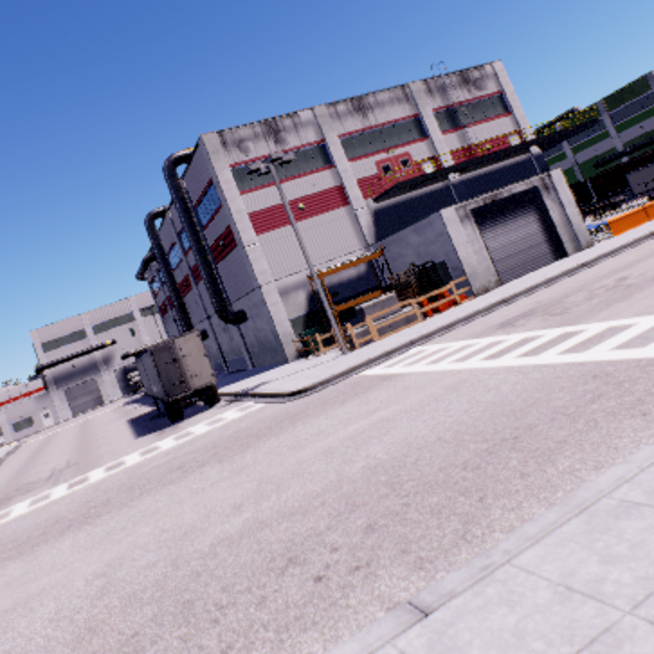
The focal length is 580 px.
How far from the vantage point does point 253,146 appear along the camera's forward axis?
116 ft

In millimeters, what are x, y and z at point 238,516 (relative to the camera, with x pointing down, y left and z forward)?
(3329, 1642, 10736)

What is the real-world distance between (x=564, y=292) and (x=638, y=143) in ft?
233

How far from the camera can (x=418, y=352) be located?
21694mm

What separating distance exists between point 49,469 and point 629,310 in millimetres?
27759

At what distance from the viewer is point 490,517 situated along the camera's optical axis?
7220mm

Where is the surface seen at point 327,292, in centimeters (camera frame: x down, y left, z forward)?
(-218, 13, 3406)

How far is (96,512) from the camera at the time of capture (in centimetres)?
1549

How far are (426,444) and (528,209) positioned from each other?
25881 millimetres

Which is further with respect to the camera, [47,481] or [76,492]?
[47,481]

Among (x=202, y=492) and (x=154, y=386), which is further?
(x=154, y=386)

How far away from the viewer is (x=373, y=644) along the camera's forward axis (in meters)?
5.13

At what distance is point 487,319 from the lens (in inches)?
915

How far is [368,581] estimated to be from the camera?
681 centimetres

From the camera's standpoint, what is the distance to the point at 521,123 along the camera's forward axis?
4377 cm

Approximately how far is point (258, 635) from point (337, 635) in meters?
1.03

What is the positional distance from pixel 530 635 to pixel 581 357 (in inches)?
355

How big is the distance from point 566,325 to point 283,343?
20319 mm

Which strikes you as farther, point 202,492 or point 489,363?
point 489,363

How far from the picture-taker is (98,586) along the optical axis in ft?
32.3

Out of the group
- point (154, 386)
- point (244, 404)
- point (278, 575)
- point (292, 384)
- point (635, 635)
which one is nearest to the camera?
point (635, 635)

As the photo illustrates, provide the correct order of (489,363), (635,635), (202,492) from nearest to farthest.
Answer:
1. (635,635)
2. (202,492)
3. (489,363)

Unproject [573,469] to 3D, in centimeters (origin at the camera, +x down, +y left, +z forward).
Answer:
(169, -299, 767)
